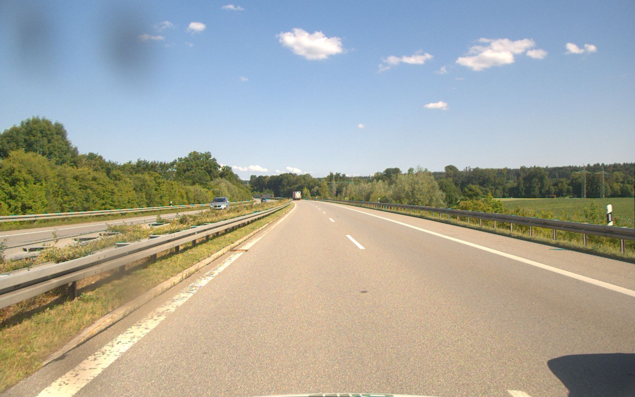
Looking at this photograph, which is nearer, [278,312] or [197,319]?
[197,319]

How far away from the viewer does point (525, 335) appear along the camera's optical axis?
6.04m

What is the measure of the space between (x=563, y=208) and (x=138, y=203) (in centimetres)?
4566

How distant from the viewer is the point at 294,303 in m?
7.90

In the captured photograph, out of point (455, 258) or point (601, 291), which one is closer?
point (601, 291)

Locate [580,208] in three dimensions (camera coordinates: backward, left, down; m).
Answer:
(-24.44, -11.82, 0.59)

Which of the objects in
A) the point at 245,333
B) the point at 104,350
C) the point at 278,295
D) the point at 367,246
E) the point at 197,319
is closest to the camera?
the point at 104,350

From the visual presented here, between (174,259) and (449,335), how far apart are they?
7.81 metres

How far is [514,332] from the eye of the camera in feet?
20.0

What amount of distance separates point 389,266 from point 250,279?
3372 mm

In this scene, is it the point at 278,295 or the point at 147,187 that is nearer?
the point at 278,295

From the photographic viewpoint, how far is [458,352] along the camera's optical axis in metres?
5.46

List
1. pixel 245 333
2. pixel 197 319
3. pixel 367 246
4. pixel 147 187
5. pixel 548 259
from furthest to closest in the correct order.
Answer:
pixel 147 187, pixel 367 246, pixel 548 259, pixel 197 319, pixel 245 333

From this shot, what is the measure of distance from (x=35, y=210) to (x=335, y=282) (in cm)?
3284

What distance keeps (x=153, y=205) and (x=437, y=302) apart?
5864 centimetres

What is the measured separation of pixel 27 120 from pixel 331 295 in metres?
67.6

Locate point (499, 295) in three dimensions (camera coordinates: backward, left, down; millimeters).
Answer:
(-8488, -2808, 1518)

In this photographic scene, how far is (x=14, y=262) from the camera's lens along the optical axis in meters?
6.53

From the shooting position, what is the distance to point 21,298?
546cm

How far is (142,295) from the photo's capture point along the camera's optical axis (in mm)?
8010

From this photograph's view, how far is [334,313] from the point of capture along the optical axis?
23.5 feet

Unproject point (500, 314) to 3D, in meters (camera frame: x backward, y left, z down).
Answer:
(-7.13, -2.38, 1.51)

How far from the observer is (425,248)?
1613 centimetres
